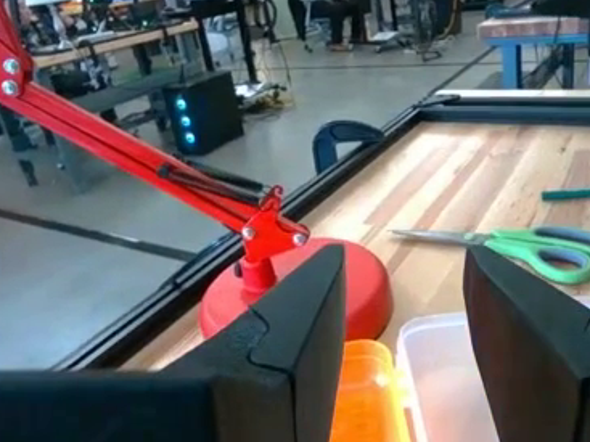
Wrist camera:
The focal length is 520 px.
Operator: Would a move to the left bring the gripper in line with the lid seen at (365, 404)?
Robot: Yes.
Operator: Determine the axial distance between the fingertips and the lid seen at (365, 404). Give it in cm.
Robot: About 15.1 cm.
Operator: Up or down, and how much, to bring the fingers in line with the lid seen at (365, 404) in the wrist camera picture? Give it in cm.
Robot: Down by 17.5 cm.
